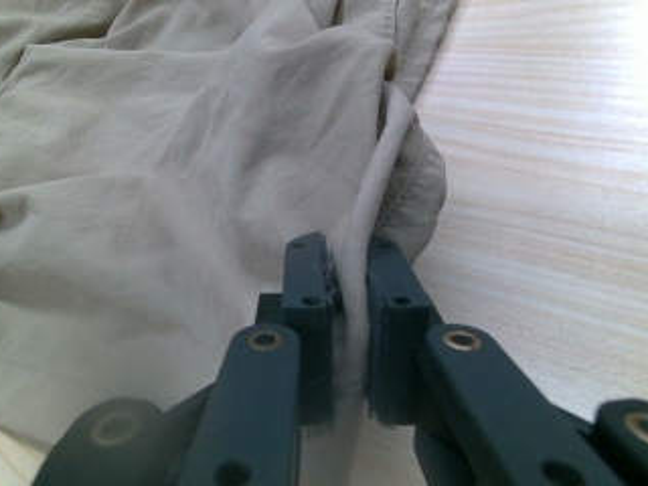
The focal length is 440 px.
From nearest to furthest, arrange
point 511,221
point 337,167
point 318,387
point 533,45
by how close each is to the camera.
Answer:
point 318,387 → point 337,167 → point 511,221 → point 533,45

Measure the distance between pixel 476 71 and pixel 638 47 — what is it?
66mm

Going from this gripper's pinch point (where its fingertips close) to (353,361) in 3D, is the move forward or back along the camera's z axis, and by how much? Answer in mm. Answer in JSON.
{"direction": "back", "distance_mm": 24}

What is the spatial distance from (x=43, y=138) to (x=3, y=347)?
0.388ft

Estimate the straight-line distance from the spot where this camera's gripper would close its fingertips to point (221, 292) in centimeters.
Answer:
6.1

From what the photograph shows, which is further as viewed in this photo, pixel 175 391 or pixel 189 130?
pixel 189 130

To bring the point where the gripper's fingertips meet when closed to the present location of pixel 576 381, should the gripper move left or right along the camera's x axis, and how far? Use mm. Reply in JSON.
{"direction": "right", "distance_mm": 66}

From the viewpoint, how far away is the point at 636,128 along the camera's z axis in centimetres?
17.1

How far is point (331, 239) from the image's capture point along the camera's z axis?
0.375ft

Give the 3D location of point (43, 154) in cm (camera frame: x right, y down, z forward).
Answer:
(-14.8, -4.7, 22.4)

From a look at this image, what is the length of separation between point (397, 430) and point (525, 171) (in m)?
0.111

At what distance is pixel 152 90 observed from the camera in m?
0.238

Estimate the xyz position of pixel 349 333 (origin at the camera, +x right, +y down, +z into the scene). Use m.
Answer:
(0.005, 0.018, 0.090)

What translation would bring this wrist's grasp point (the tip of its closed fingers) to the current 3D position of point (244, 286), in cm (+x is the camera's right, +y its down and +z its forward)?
(-3.0, 0.8, 3.6)

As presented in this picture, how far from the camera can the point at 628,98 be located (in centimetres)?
18.0

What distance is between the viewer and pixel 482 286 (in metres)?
0.146

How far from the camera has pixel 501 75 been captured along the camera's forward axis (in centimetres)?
20.3

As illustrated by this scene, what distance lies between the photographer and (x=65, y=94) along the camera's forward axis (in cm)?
25.0

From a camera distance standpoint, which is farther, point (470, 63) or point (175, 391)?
point (470, 63)

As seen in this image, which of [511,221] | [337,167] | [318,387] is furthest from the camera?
[511,221]

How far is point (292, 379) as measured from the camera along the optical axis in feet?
0.201

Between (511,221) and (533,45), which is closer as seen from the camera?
(511,221)

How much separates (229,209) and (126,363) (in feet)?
0.224

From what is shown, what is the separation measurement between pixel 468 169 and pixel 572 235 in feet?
0.147

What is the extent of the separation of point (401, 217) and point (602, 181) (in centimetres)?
8.2

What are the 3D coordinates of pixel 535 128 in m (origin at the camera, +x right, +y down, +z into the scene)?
(0.085, -0.046, 0.181)

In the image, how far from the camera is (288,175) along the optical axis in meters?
0.140
